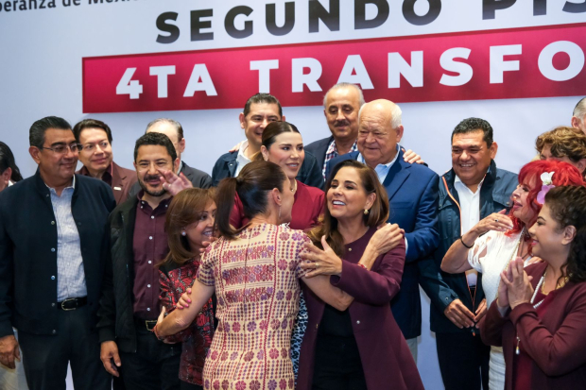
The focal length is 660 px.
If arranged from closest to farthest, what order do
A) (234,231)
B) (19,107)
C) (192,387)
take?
(234,231), (192,387), (19,107)

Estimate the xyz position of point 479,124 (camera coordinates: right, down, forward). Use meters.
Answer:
(1.15, -0.44, 4.10)

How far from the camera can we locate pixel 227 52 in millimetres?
5414

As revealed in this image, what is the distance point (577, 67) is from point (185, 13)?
3086 mm

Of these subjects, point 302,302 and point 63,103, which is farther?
point 63,103

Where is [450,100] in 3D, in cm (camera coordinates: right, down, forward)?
(114, -69, 482)

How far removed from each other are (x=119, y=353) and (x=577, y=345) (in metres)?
2.44

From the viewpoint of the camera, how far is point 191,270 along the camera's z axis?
327 centimetres

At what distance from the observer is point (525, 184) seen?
293 cm

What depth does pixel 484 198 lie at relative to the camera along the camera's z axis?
4.01m

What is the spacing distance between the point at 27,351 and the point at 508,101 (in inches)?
139

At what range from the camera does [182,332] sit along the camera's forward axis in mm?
3168

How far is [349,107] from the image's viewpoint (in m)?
4.54

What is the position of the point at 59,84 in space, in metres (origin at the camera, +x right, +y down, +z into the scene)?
(-2.11, -1.00, 5.99)

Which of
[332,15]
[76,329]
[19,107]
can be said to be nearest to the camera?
[76,329]

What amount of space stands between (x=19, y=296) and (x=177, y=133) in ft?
5.58

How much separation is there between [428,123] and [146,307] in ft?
8.25

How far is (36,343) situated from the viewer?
3760mm

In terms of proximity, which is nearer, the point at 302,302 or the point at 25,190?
the point at 302,302

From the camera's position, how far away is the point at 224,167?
450 centimetres

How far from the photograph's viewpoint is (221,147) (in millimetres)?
5508

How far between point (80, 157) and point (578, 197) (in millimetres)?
3732

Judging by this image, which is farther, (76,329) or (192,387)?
(76,329)
